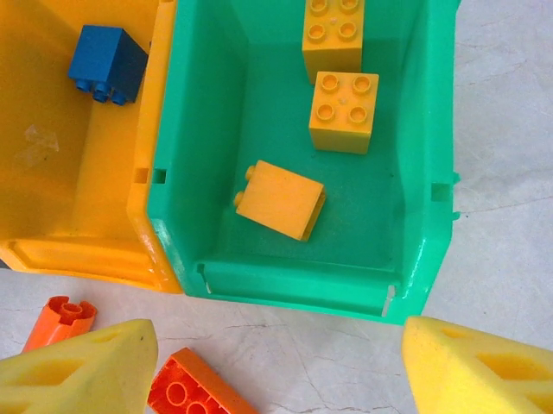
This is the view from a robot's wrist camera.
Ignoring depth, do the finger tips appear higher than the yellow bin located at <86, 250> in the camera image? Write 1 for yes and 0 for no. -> 0
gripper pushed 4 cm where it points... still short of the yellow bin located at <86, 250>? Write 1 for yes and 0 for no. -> 1
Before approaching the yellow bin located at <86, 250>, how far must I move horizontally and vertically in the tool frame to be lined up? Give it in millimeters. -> 106 left, then 33 down
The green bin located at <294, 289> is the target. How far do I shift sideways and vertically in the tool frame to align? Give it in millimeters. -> 9 right, then 37 down
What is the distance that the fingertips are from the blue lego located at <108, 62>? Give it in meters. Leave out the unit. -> 0.210
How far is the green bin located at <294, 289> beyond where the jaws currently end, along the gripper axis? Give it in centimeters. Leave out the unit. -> 6.4
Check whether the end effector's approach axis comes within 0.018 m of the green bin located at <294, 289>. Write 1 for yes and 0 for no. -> 0
